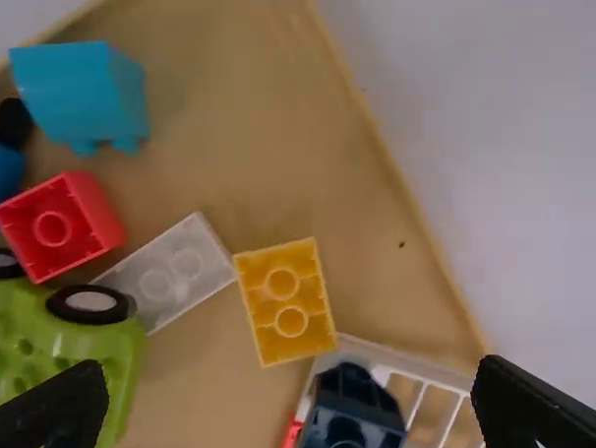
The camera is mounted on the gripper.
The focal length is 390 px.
[request] After rotating the image 180 degrees, does the small yellow plastic brick at (286,301) appear to the left of the hollow red brick at (60,226)?
[reply] yes
[request] Suppose a detector swapped the horizontal pixel positions of the turquoise block at (86,94) and the dark blue block at (348,427), with x growing rightward. Would the x-value it gives the dark blue block at (348,427) be too large or too small?
[reply] too small
[request] Should a person facing the camera turn right to look at the turquoise block at (86,94)?
[reply] yes
[request] If this photo were printed on thin paper and viewed through the back against a light, would the hollow red brick at (60,226) appear to the right or left of the translucent white brick at (170,270)?
[reply] right
[request] If the photo were cut vertically halfway between the translucent white brick at (170,270) and the dark blue block at (348,427), would the dark blue block at (348,427) be on the left or right piece?
[reply] right
